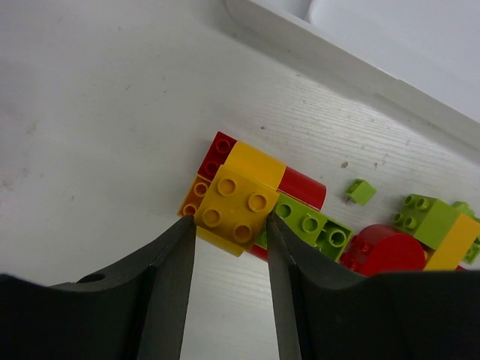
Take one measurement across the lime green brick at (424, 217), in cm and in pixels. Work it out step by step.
Actual span ≈ 3.0 cm
Edge pixels: (414, 236), (436, 199)
Apparent span = √((436 − 414)² + (236 − 199)²) = 43 px
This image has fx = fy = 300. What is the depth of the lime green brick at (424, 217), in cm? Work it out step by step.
Depth = focal length × actual span ÷ apparent span = 300 × 3.0 ÷ 43 = 20.9 cm
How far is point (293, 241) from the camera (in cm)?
10.3
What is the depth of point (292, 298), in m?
0.071
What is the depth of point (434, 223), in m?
0.203
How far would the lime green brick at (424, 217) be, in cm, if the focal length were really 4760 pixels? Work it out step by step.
Depth = focal length × actual span ÷ apparent span = 4760 × 3.0 ÷ 43 = 332.1 cm
